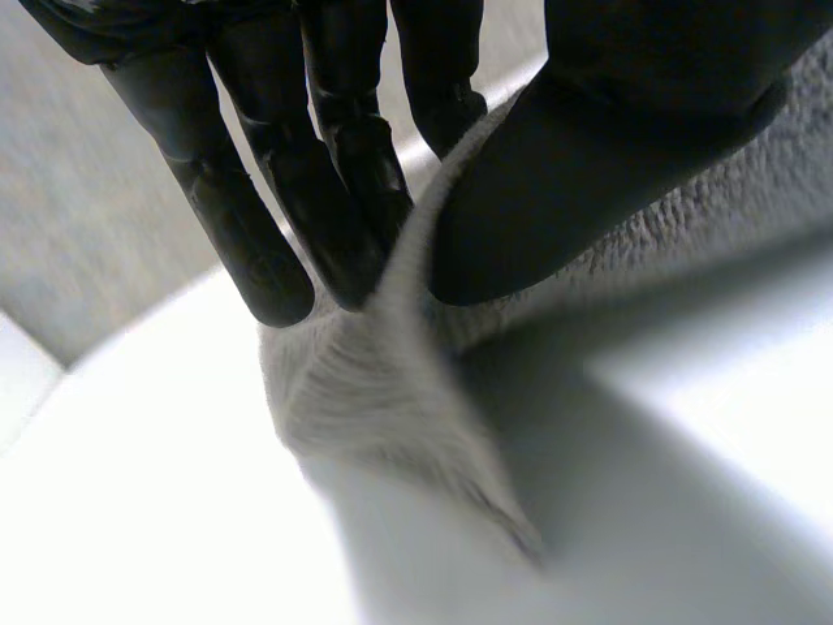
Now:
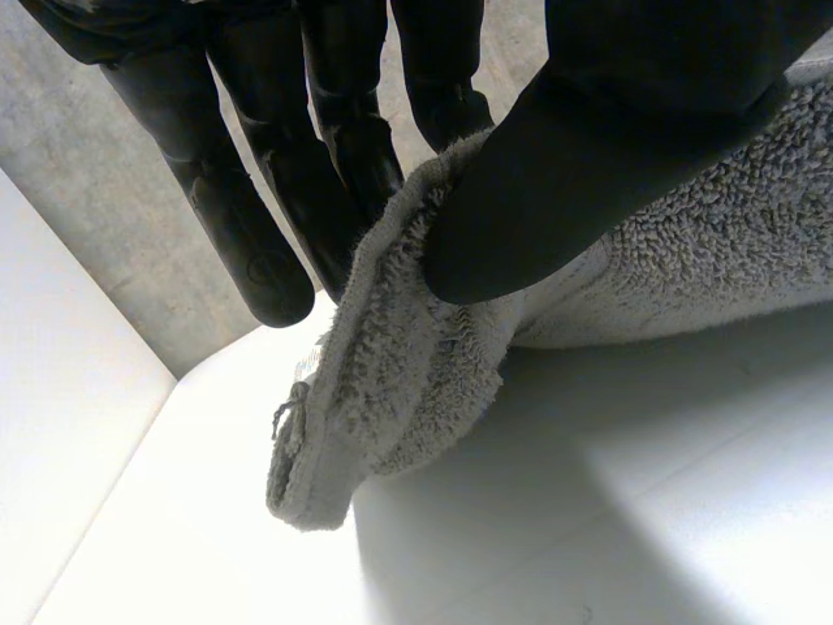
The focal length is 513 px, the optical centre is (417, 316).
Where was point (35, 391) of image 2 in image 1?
out of view
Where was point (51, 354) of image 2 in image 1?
out of view
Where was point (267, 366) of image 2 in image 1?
[161, 347]
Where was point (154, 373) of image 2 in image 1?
[37, 365]
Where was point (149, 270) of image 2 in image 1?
[20, 249]
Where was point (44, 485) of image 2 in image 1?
out of view
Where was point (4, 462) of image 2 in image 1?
out of view
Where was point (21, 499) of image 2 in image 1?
out of view
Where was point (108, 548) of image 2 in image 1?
out of view
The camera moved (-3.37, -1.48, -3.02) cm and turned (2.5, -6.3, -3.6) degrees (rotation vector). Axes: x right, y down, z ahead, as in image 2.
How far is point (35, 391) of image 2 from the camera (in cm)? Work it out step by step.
Match in image 1: out of view, so can't triangulate
Depth by eye ≈ 43.2 cm
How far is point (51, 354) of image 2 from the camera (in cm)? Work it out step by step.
Match in image 1: out of view, so can't triangulate
Depth by eye ≈ 47.8 cm
